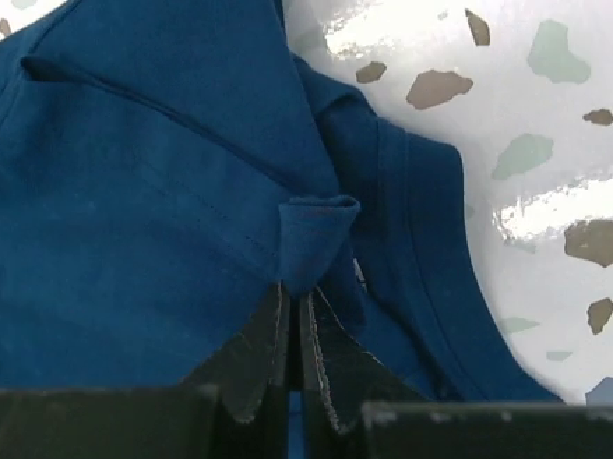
camera to the point at (224, 219) distance pls
(Unit: inches) Digits only. 7.5
Estimate the distance that separates the point at (539, 382) and the point at (224, 219). (Unit: inches) Digits only. 5.0
Tell me how far into the scene the point at (83, 366) sits, measured from the camera. (Unit: inches) Digits only. 9.6
How far is the point at (539, 382) from me, looking through this camera (inches)? Digits only. 7.9
How far does the point at (28, 288) lie from the point of view of this shot (inches)? Digits only. 9.2
How far back from the lens is the point at (524, 117) (inches)? Digits only. 7.0
What's the distance to the point at (513, 130) from the camera position (inches)? Digits only. 7.0
Estimate depth: the point at (612, 278). (Unit: inches) Digits only. 7.2
